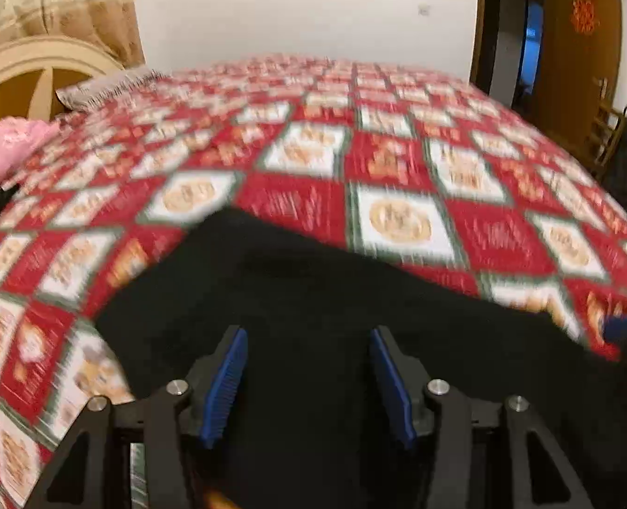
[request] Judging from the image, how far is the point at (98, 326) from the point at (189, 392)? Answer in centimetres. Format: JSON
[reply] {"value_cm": 9.9}
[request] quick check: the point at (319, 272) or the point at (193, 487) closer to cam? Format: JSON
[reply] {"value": "point at (193, 487)"}
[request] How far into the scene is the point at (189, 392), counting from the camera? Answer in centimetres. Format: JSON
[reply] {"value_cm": 6.9}
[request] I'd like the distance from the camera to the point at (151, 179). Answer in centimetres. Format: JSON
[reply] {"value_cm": 29.0}
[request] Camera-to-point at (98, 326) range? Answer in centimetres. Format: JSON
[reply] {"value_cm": 12.2}
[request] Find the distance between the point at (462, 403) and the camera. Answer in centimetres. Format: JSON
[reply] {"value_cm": 6.3}
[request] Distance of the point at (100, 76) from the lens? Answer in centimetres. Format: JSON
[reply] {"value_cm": 106.6}
